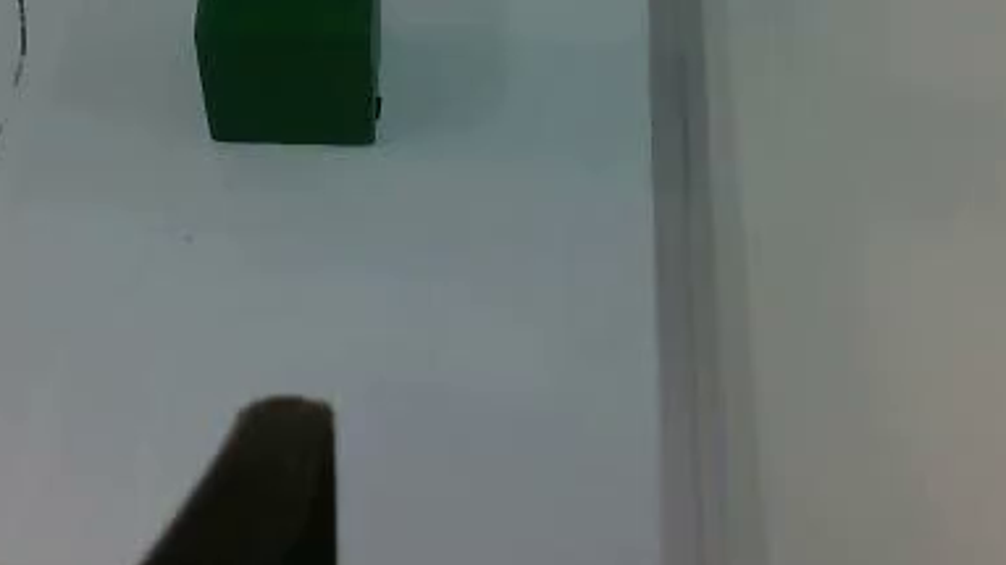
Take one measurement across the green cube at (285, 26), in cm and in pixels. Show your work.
Actual size ≈ 4.9 cm
Edge pixels: (195, 26), (376, 26)
Size in pixels = 376 - 195 = 181 px
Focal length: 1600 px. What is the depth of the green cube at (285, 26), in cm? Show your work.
Depth = focal length · actual size / size in pixels = 1600 · 4.9 / 181 = 43.3 cm
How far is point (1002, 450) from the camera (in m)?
0.403
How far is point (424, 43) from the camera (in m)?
0.494
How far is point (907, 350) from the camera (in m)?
0.422
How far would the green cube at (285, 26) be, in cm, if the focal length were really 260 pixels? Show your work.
Depth = focal length · actual size / size in pixels = 260 · 4.9 / 181 = 7.0 cm
